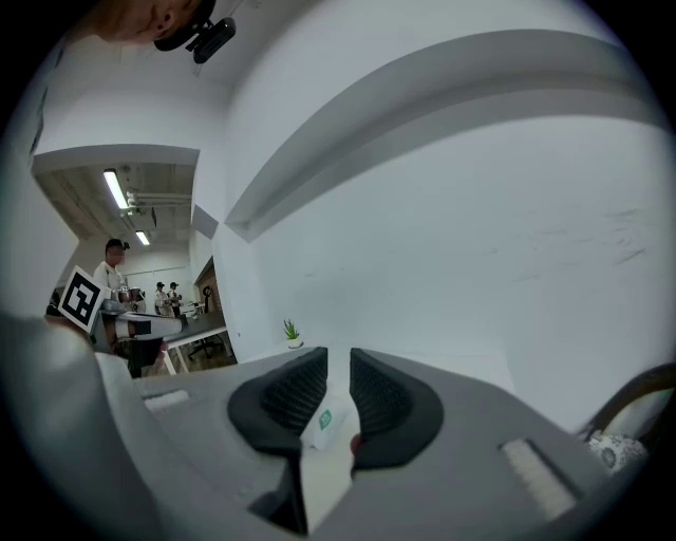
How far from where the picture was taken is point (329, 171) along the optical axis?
1.759ft

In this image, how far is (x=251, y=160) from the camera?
58.2 centimetres

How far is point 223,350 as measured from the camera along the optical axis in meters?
2.338

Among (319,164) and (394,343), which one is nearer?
(394,343)

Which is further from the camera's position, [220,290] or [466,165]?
[220,290]

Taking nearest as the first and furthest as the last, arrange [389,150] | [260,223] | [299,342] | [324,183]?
[389,150], [324,183], [299,342], [260,223]

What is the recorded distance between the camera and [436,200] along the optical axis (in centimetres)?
34.5

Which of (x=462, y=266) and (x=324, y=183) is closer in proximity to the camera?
(x=462, y=266)

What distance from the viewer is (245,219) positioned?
967 mm

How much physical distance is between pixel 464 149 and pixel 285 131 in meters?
0.536

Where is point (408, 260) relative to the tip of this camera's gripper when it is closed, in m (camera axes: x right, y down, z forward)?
(0.197, -0.079, 0.306)

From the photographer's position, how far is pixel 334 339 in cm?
62.6

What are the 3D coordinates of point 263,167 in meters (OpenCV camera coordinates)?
(-0.293, -0.402, 0.525)

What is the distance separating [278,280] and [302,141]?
66.2 cm

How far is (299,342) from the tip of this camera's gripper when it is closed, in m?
0.604

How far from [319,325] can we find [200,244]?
2680mm

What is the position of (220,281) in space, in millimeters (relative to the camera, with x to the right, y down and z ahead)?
(-882, 85, 1025)

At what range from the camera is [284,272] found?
2.573ft

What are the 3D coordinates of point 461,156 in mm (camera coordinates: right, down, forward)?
(304, -281, 286)

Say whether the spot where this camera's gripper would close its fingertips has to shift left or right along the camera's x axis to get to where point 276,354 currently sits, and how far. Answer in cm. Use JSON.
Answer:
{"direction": "left", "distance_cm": 24.6}

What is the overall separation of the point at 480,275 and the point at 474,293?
46 mm

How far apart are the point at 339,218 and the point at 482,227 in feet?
1.380

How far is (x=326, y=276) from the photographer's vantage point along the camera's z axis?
0.605m

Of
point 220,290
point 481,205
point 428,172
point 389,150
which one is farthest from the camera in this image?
point 220,290

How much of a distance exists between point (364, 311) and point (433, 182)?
432mm

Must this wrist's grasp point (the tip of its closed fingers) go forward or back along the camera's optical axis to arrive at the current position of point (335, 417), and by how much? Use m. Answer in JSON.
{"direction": "forward", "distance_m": 0.153}

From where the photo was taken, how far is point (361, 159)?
45.1 centimetres
